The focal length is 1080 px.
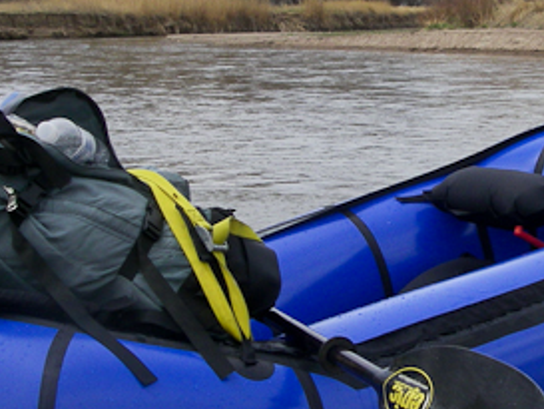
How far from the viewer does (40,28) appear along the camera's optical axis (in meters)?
25.5

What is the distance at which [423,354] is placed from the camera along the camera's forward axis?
2208 mm

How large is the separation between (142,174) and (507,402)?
932 mm

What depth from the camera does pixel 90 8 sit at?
26.5m

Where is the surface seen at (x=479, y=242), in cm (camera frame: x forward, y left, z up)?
(350, -68, -12)

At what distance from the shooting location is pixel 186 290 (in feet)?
7.48

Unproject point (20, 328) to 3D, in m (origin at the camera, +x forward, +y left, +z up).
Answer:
(2.20, 0.50, -0.25)

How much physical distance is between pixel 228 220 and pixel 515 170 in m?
1.37

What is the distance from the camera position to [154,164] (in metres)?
7.00

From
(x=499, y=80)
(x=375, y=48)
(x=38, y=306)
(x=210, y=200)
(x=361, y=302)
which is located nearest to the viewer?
(x=38, y=306)

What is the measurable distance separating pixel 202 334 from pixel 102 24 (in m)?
24.5

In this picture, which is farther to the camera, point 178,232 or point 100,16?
point 100,16

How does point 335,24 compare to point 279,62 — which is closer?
point 279,62

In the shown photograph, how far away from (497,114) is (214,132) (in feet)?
7.92

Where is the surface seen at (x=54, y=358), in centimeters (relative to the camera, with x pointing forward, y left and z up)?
(215, 42, -30)

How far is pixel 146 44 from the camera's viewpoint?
22.3m

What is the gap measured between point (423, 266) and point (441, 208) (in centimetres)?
20

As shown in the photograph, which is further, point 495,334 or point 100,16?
point 100,16

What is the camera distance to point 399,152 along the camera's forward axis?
285 inches

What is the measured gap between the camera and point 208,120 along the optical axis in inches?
365

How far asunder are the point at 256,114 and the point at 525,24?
12.6m

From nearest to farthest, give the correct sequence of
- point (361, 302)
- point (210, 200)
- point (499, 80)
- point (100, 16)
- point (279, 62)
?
point (361, 302)
point (210, 200)
point (499, 80)
point (279, 62)
point (100, 16)

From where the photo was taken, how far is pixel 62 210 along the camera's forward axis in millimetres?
2281
